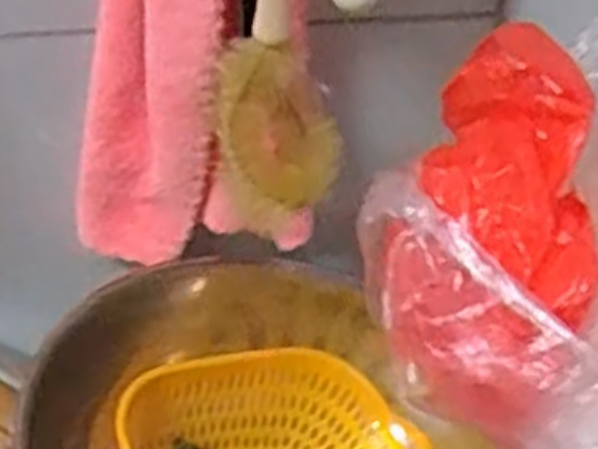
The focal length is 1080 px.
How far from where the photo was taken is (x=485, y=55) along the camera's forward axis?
41.3cm

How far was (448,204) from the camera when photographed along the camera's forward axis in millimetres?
381

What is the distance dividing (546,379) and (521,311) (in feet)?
0.07

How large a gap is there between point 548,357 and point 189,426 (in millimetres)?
352

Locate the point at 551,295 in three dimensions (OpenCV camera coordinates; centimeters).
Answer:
(8.5, 2.4, 36.4)

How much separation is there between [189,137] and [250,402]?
17.3 centimetres

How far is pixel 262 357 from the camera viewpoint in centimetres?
65.2

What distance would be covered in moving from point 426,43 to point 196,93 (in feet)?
0.54

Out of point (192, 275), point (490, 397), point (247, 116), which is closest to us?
point (490, 397)

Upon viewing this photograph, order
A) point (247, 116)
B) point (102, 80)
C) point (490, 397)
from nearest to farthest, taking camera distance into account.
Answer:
point (490, 397)
point (247, 116)
point (102, 80)

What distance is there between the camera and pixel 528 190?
1.213 feet

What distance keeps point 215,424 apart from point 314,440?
6.4 cm

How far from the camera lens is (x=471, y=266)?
359mm

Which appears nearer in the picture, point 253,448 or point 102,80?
point 102,80

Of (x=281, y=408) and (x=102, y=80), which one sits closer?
(x=102, y=80)

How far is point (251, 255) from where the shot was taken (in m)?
0.68

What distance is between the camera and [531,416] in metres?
0.36

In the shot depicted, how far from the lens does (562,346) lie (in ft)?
1.13

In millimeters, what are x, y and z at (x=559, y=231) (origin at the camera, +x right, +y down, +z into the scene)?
(89, 2, 366)

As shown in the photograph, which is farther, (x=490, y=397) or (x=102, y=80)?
(x=102, y=80)

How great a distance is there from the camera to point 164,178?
0.63 m

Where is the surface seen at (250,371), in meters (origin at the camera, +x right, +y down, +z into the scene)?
(-0.029, 0.088, 0.658)

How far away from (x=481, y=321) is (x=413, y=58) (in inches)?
13.61
